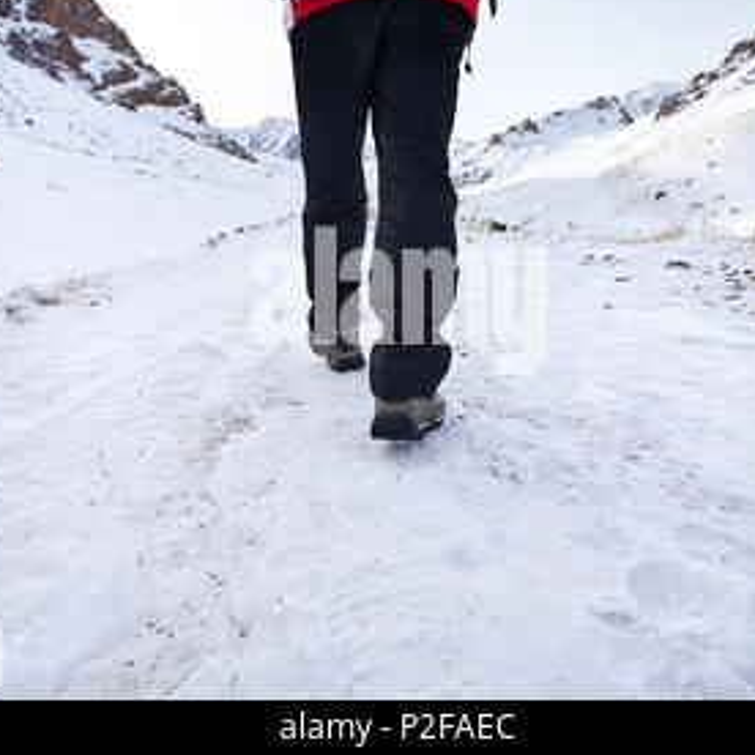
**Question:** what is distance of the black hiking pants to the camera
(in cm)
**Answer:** 127 cm

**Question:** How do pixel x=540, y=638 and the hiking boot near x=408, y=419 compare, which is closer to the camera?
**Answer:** pixel x=540, y=638

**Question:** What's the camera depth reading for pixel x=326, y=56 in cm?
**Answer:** 128 cm

